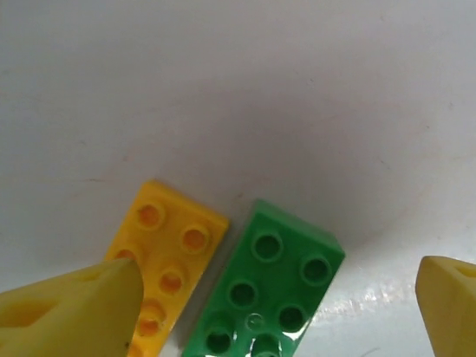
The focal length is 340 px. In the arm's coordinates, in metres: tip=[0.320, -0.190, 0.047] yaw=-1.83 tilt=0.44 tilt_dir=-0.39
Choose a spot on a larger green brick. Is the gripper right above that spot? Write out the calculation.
Larger green brick: at (284, 263)
Going straight down, the gripper lands at: (276, 263)
Error right in the image ≈ 0.002 m
Error up in the image ≈ 0.000 m
Image right, in the arm's axes = (cos(yaw), sin(yaw)) = (cos(-1.83), sin(-1.83)) = (-0.256, -0.967)
Image up, in the arm's axes = (-sin(yaw), cos(yaw)) = (0.967, -0.256)
Move = error right * image right + error up * image up = 0.002 * (-0.256, -0.967) + 0.000 * (0.967, -0.256) = (-0.001, -0.002) m
Goal = tip + move = (0.320, -0.190) + (-0.001, -0.002) = (0.319, -0.192) m
Distance to move = sqrt((-0.001)^2 + (-0.002)^2) = 0.002 m
Lined up (within 0.02 m)? 0.002 < 0.02, so yes
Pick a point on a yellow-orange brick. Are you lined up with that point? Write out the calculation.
Yellow-orange brick: at (172, 235)
Going straight down, the gripper lands at: (276, 263)
Error right in the image ≈ -0.034 m
Error up in the image ≈ 0.007 m
Image right, in the arm's axes = (cos(yaw), sin(yaw)) = (cos(-1.83), sin(-1.83)) = (-0.256, -0.967)
Image up, in the arm's axes = (-sin(yaw), cos(yaw)) = (0.967, -0.256)
Move = error right * image right + error up * image up = -0.034 * (-0.256, -0.967) + 0.007 * (0.967, -0.256) = (0.015, 0.031) m
Goal = tip + move = (0.320, -0.190) + (0.015, 0.031) = (0.335, -0.159) m
Distance to move = sqrt(0.015^2 + 0.031^2) = 0.034 m
Lined up (within 0.02 m)? 0.034 >= 0.02, so no
